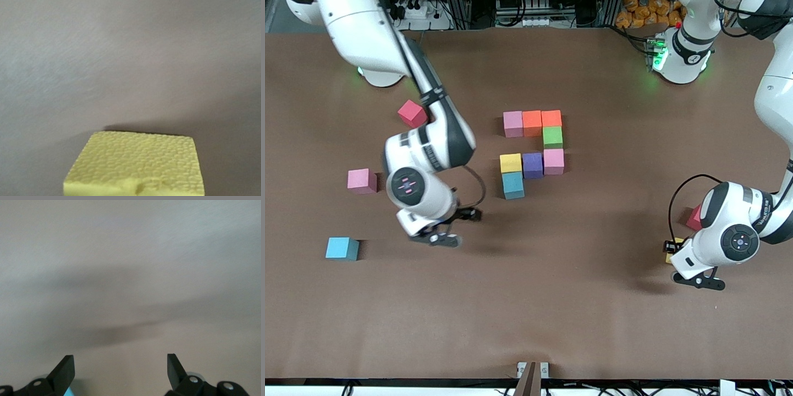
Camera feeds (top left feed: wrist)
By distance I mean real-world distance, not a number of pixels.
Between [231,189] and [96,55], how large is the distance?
12.3 centimetres

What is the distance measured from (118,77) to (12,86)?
6.8cm

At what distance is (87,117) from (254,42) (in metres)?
0.11

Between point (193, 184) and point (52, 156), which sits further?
point (52, 156)

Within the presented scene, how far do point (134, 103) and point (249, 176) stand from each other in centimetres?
8.8

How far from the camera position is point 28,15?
17.0cm

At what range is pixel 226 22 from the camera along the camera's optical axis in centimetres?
15.5

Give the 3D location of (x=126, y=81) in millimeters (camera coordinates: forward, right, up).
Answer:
(171, -2, 10)

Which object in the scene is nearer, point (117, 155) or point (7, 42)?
point (117, 155)

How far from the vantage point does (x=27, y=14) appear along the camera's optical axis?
16.9 cm

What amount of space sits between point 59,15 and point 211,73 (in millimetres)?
95

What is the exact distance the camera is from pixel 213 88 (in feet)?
0.54

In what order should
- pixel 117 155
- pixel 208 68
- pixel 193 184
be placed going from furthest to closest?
pixel 208 68 → pixel 117 155 → pixel 193 184

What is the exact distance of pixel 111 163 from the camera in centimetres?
13.3

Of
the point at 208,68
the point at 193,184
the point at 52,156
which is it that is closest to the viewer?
the point at 193,184

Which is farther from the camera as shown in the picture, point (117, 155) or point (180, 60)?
point (180, 60)

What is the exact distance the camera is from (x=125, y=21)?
16.3 cm

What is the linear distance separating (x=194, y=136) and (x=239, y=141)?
29 mm

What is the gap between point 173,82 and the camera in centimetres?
16.7

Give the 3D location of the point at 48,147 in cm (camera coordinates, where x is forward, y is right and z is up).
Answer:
(18.8, -5.4, -3.3)

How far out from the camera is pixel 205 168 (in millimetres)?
177

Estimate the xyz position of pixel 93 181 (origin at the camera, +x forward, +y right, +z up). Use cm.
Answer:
(11.9, -1.6, -3.5)

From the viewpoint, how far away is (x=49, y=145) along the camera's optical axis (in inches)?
7.39
